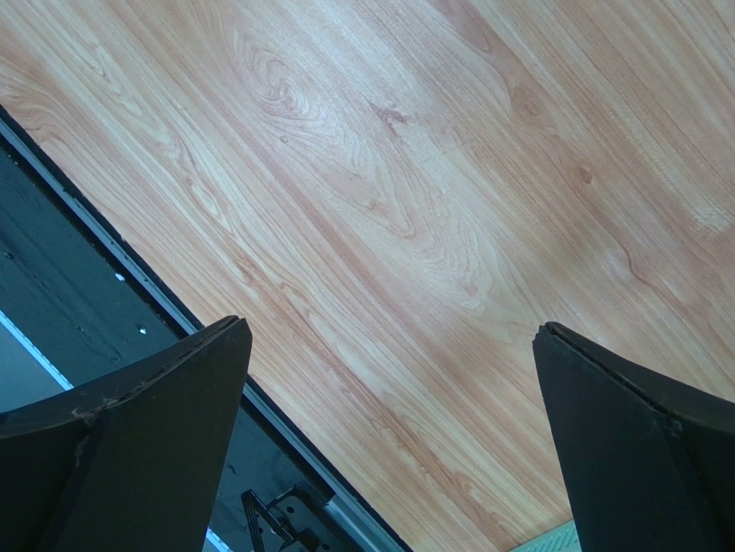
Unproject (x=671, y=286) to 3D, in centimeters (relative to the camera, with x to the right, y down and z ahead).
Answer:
(16.5, 0.6, 25.8)

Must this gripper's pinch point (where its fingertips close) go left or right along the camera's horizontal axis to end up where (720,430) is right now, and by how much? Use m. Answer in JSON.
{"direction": "right", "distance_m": 0.040}

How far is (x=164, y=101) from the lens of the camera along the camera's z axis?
321mm

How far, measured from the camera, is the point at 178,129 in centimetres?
32.4

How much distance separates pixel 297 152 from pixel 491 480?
250mm

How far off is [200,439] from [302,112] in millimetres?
224

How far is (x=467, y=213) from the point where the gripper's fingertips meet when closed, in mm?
151

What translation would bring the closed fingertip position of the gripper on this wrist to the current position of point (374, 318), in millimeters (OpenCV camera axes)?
(-3, 11, 172)

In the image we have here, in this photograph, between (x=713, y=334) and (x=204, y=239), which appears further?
(x=204, y=239)

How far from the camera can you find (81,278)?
1.266ft

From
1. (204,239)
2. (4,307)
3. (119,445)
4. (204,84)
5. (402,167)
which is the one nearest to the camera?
(119,445)

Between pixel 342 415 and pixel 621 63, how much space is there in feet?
0.902

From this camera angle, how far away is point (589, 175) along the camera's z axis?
25.5 centimetres

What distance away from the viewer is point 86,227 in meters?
0.379

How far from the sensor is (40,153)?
368mm

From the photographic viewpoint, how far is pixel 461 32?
0.254m

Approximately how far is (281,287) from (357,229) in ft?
0.229

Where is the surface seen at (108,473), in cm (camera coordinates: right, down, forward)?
(-4.1, 3.2, 8.1)

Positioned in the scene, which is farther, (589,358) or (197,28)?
(197,28)

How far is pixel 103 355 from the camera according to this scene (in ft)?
1.315

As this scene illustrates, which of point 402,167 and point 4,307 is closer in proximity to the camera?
point 402,167

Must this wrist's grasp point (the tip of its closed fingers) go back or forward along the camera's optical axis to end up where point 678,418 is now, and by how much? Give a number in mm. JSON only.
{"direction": "back", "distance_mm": 76}

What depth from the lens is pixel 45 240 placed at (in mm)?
385

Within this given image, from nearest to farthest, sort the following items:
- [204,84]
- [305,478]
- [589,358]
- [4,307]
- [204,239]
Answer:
[589,358] → [204,84] → [204,239] → [305,478] → [4,307]

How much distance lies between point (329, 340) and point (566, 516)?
19.8cm

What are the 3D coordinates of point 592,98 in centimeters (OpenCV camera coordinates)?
(11.5, -9.0, 24.4)

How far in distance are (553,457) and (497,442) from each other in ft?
0.120
